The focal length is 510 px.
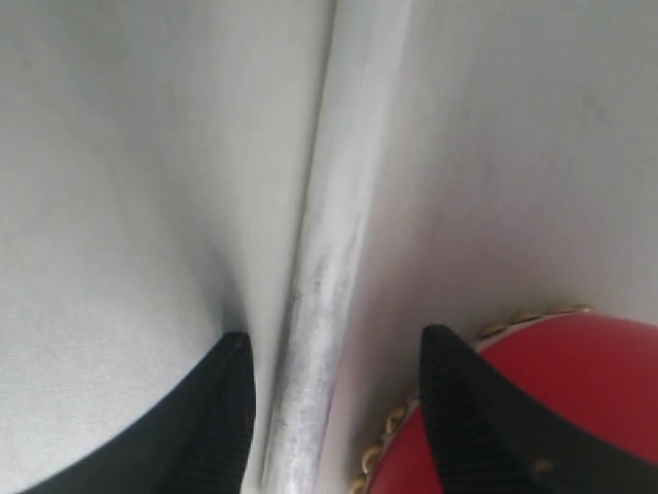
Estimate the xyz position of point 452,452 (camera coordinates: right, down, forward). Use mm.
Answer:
(23, 41, 94)

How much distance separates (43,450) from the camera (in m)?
0.11

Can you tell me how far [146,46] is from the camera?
9.2cm

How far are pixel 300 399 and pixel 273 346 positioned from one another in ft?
0.05

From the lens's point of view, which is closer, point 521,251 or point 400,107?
point 400,107

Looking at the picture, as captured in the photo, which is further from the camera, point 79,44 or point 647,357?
point 647,357

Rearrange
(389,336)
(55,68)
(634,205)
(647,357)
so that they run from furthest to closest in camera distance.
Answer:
(634,205), (389,336), (647,357), (55,68)

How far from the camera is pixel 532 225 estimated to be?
149 mm

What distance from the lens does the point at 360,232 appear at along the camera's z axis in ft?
0.40

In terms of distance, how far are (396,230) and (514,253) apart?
0.143 feet

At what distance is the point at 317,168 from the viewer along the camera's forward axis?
0.11 metres

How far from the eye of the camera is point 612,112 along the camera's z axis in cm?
14.5

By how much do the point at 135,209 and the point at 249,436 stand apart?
54 millimetres

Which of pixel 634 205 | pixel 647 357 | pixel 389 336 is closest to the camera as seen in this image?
pixel 647 357

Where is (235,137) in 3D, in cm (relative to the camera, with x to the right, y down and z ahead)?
(-1.9, -1.9, 10.4)

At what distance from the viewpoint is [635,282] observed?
0.18 m

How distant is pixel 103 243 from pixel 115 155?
18mm

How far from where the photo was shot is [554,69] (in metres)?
0.13

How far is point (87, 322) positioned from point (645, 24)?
157mm

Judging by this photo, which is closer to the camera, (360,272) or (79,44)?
(79,44)

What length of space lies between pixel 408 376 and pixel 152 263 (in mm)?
84

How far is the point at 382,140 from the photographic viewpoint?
0.12 metres

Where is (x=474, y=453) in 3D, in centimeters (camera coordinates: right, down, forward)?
(2.3, 3.6, 8.1)
